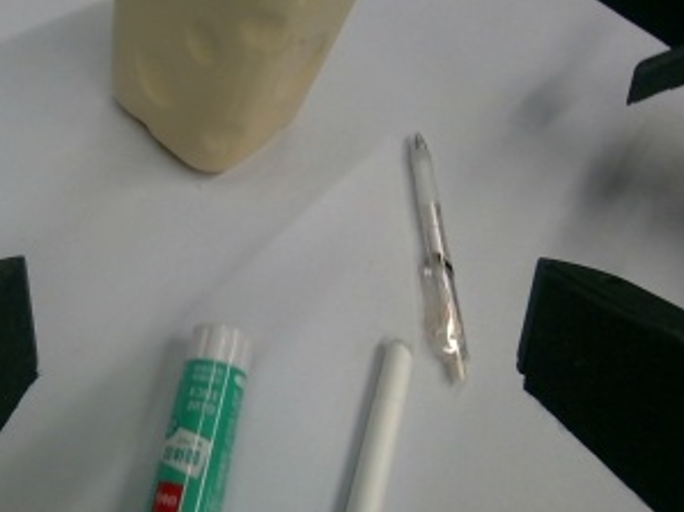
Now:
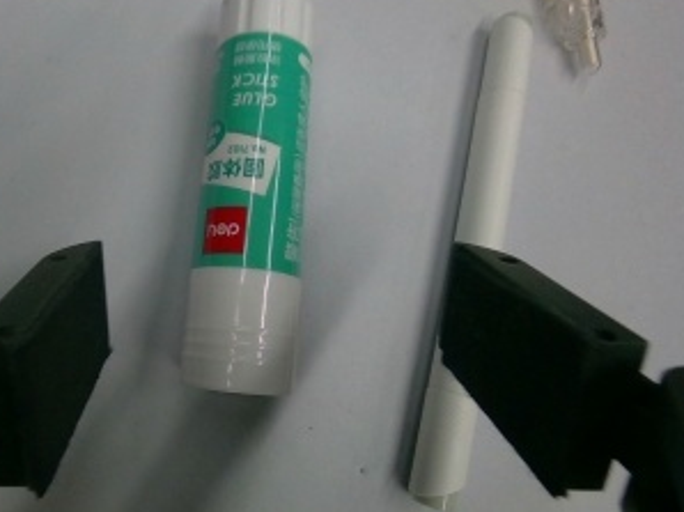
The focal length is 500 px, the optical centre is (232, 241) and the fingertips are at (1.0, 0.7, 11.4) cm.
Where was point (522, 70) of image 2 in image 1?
[402, 385]
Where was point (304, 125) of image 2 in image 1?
[233, 425]
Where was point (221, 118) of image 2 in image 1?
[178, 414]
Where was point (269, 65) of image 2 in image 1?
[212, 384]
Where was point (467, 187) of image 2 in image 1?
[357, 473]
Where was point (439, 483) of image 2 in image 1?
out of view
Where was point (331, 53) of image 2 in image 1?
[268, 359]
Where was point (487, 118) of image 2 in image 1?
[375, 420]
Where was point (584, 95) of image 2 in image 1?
[458, 399]
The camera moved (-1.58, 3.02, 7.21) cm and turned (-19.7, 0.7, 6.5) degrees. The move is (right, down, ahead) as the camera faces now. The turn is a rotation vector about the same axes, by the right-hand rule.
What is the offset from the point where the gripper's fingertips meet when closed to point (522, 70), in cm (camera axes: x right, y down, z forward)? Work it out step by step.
Same point in image 1: (402, 385)
Lens distortion: small
Corrected for the turn = (402, 385) rotated by (19.7, -0.7, -6.5) degrees = (395, 190)
Parallax in x = 395 - 522 = -127 px
Pixels from centre = 395 - 232 = 163 px
Depth = (focal length * move right - pixels from centre * move ahead) / parallax = (500 * (-1.58) - 163 * 7.21) / (-127) = (-790 - 1175.23) / (-127) = -1965.23 / (-127) = 15.5 cm
Right of the camera = (x - centre x) * depth / focal length = (522 - 232) * 15.5 / 500 = 9.0 cm
Down from the camera = (y - centre y) * depth / focal length = (70 - 241) * 15.5 / 500 = -5.3 cm
Offset = (right, down, depth) - fingertips = (9.0, -5.3, 15.5) - (1.0, 0.7, 11.4) = (8.0, -6.0, 4.1) cm
Between the fingers? no
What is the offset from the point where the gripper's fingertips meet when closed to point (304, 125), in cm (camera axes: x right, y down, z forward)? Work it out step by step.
Same point in image 1: (233, 425)
Lens distortion: small
Corrected for the turn = (233, 425) rotated by (19.7, -0.7, -6.5) degrees = (237, 245)
Parallax in y = 245 - 125 = 120 px
Pixels from centre = 245 - 241 = 4 px
Depth = (focal length * move down - pixels from centre * move ahead) / parallax = (500 * 3.02 - 4 * 7.21) / 120 = (1510 - 28.84) / 120 = 1481.16 / 120 = 12.3 cm
Right of the camera = (x - centre x) * depth / focal length = (304 - 232) * 12.3 / 500 = 1.8 cm
Down from the camera = (y - centre y) * depth / focal length = (125 - 241) * 12.3 / 500 = -2.9 cm
Offset = (right, down, depth) - fingertips = (1.8, -2.9, 12.3) - (1.0, 0.7, 11.4) = (0.8, -3.6, 0.9) cm
Between the fingers? no
